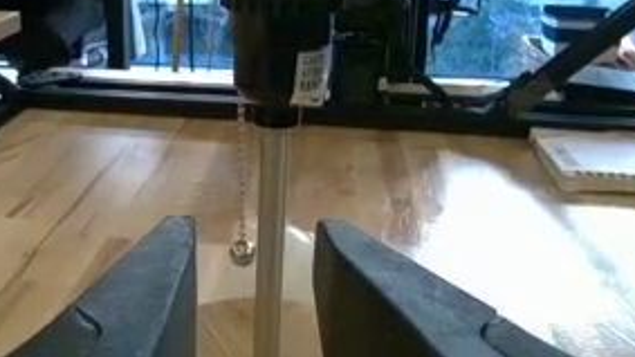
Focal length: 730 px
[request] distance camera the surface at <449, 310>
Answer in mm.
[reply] 79 mm
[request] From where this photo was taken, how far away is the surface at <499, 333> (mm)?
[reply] 75 mm
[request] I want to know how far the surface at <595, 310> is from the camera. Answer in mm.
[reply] 488 mm
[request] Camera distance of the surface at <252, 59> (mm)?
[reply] 261 mm
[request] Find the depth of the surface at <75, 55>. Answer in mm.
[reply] 2286 mm
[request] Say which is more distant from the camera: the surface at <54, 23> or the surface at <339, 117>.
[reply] the surface at <54, 23>
